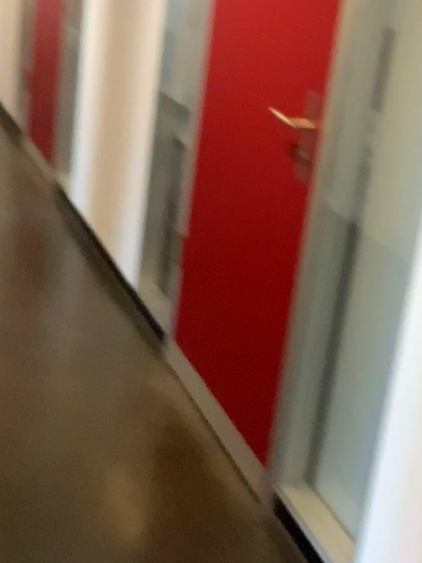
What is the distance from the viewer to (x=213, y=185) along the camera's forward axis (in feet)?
9.54

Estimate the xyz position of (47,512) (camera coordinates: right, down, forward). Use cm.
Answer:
(-42, 60, 266)

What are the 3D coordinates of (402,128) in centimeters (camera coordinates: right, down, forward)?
(44, -36, 233)

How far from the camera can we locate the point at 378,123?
245cm

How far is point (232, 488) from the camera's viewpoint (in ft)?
9.32

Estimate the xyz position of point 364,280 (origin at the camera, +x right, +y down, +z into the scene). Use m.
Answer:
(0.38, 0.00, 2.50)

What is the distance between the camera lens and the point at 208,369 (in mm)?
3117

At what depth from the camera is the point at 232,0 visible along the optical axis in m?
2.82

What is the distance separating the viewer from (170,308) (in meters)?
3.35

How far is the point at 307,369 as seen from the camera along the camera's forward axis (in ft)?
8.82

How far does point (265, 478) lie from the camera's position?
2892 millimetres

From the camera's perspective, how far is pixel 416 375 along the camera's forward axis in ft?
6.57
